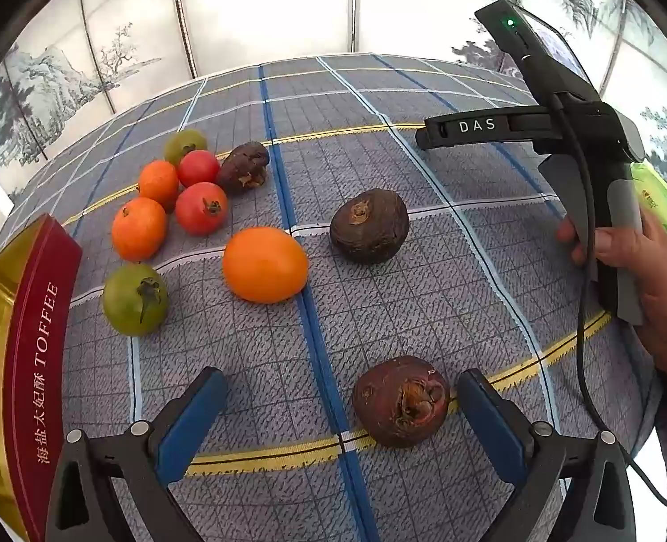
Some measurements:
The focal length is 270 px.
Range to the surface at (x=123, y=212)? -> 12.1 cm
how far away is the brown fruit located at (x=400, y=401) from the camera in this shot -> 8.3 cm
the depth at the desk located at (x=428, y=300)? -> 12.3 cm
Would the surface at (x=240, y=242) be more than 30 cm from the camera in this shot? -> Nope
